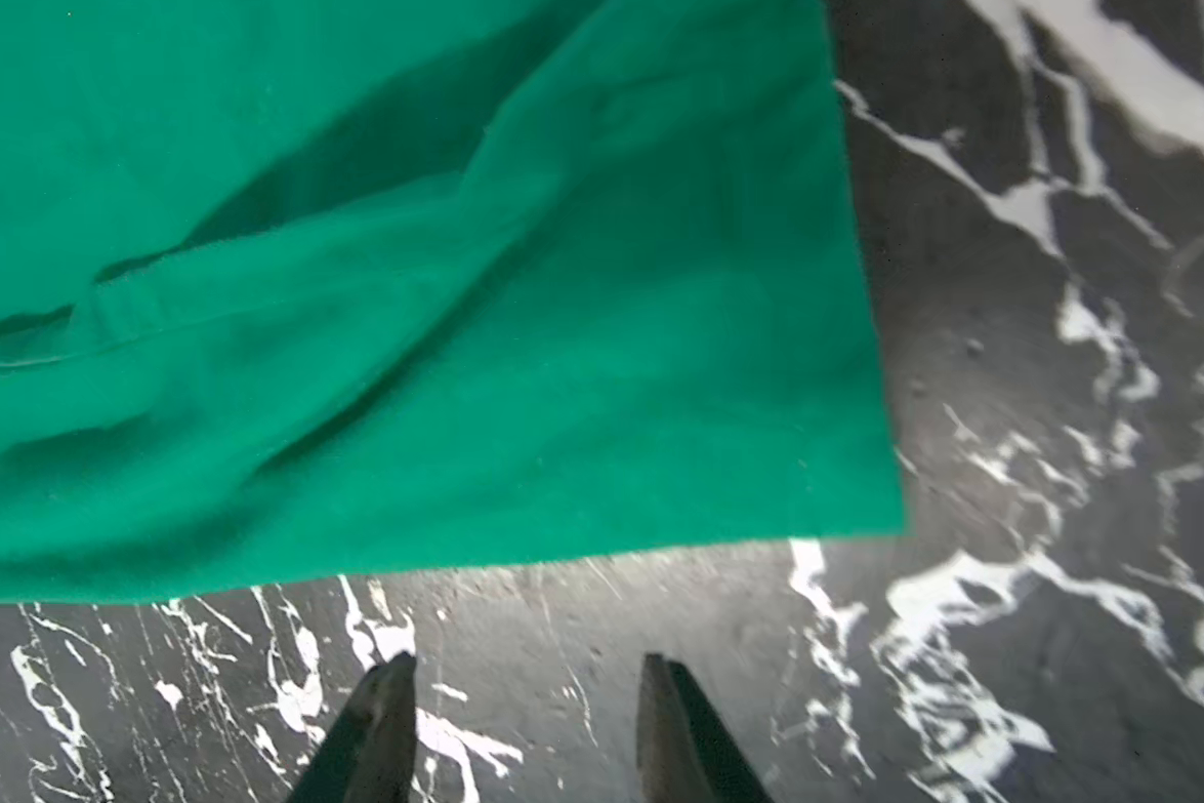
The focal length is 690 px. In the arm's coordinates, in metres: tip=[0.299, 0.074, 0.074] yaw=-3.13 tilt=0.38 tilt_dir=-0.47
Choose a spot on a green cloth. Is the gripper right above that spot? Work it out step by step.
Green cloth: at (212, 191)
Spot straight below the gripper: (625, 477)
Error right in the image ≈ -0.103 m
Error up in the image ≈ 0.051 m
Image right, in the arm's axes = (cos(yaw), sin(yaw)) = (cos(-3.13), sin(-3.13)) = (-1.000, -0.012)
Image up, in the arm's axes = (-sin(yaw), cos(yaw)) = (0.012, -1.000)
Move = error right * image right + error up * image up = -0.103 * (-1.000, -0.012) + 0.051 * (0.012, -1.000) = (0.104, -0.050) m
Goal = tip + move = (0.299, 0.074) + (0.104, -0.050) = (0.403, 0.024) m
Length of the move = sqrt(0.104^2 + (-0.050)^2) = 0.115 m
Lined up (within 0.02 m)? 0.115 >= 0.02, so no
